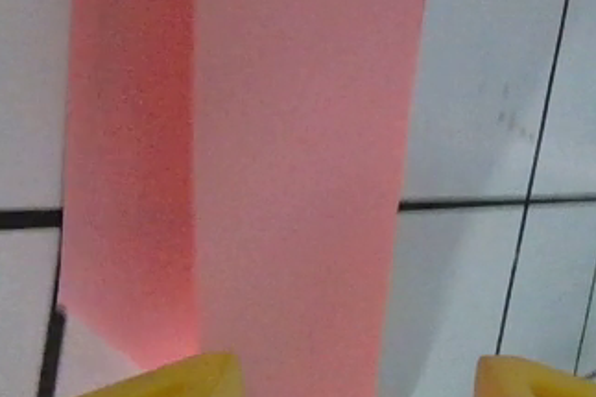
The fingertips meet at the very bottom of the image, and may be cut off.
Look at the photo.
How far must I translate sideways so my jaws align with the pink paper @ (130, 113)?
Left by 4.4 centimeters.
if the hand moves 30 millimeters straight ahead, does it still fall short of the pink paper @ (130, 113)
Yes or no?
Yes.
